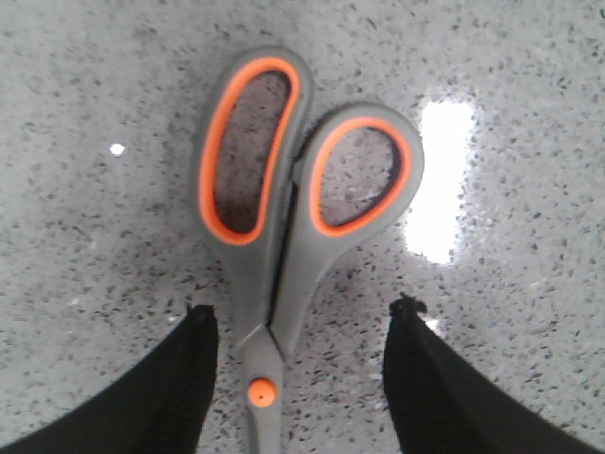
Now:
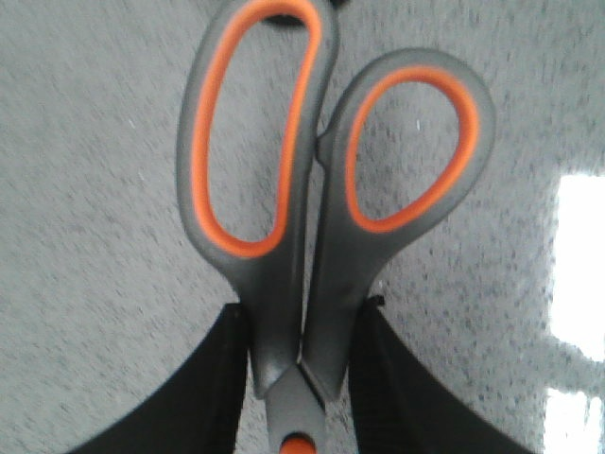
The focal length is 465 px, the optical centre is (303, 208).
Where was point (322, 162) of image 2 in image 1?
moved
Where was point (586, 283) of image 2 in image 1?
[446, 110]
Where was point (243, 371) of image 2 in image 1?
on the gripper
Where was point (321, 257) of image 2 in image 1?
moved
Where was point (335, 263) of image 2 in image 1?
moved
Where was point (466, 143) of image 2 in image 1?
moved
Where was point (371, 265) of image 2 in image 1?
moved
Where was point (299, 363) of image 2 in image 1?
moved
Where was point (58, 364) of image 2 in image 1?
out of view
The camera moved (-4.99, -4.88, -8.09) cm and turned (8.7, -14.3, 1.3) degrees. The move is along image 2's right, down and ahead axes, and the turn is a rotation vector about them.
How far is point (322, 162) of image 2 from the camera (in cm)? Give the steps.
Same point in image 1: it moved, so can't triangulate
Depth by eye ≈ 11.6 cm
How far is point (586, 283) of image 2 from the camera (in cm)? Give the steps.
Same point in image 1: (446, 110)
Lens distortion: small
Corrected for the turn = (446, 110) rotated by (-8.7, 14.3, -1.3) degrees = (580, 170)
Disparity in y = 170 − 283 = -113 px
Pixels from centre = 170 − 208 = -38 px
Depth = (focal length × move down − pixels from centre × move ahead) / disparity = (465 × (-4.88) − (-38) × (-8.09)) / (-113) = (-2269.2 − 307.42) / (-113) = -2576.62 / (-113) = 22.8 cm
